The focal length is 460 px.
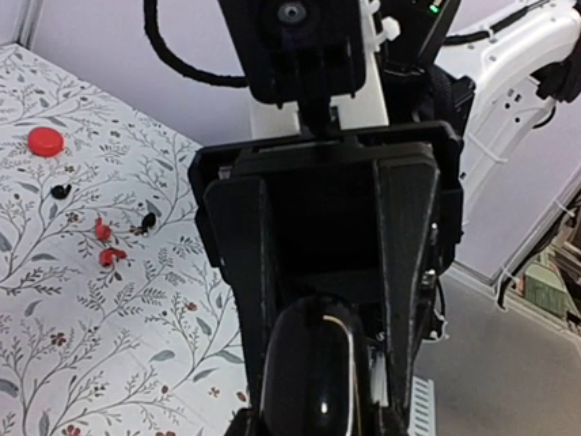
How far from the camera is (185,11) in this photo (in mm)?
688

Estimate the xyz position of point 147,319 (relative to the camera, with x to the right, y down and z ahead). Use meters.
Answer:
(-0.135, 0.096, 0.415)

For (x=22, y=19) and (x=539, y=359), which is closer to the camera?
(x=539, y=359)

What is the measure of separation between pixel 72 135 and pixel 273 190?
52.8 cm

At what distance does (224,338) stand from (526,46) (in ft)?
1.224

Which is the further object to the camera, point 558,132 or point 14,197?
point 558,132

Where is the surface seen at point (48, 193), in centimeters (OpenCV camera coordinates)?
(-27.6, -2.5, 47.8)

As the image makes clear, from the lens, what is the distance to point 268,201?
0.149 m

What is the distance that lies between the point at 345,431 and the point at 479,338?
0.640 metres

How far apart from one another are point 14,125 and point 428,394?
62.1cm

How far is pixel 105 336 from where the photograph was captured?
0.377 metres

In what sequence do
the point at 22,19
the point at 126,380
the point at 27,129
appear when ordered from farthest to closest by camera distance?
the point at 22,19
the point at 27,129
the point at 126,380

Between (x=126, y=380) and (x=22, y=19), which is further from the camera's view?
(x=22, y=19)

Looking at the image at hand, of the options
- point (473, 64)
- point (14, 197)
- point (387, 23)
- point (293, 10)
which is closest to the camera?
point (293, 10)

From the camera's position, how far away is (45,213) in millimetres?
452

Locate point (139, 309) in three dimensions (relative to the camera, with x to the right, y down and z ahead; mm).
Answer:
(-144, 87, 420)

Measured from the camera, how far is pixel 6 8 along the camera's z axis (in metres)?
0.668

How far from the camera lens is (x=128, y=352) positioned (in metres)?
0.377

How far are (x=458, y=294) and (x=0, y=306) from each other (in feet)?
2.107

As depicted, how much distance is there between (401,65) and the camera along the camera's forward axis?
21.2 cm

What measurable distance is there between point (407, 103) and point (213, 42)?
1.772 feet

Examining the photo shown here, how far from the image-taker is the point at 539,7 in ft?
1.063

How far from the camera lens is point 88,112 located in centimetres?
65.0
